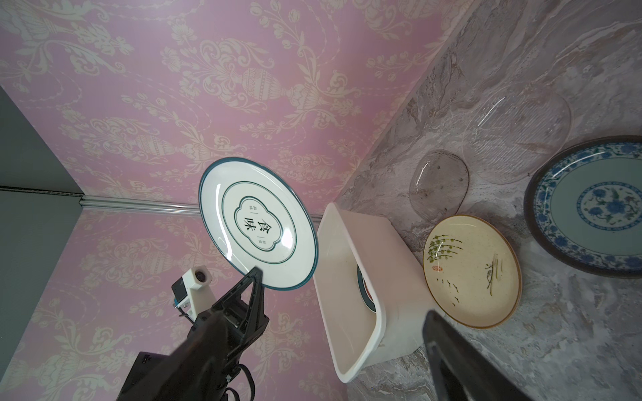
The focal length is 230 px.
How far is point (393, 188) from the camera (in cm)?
64.6
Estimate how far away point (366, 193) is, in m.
0.779
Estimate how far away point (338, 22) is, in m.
0.483
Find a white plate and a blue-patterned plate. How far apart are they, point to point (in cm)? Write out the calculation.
White plate: pixel (257, 222), depth ≈ 29.2 cm
Blue-patterned plate: pixel (582, 199), depth ≈ 28.7 cm
Gap in the image plane ≈ 41.8 cm
Depth gap = 29.2 - 28.7 = 0.5 cm
Straight-line distance = √(gap in the image plane² + depth gap²) = √(41.8² + 0.5²) = 41.8 cm
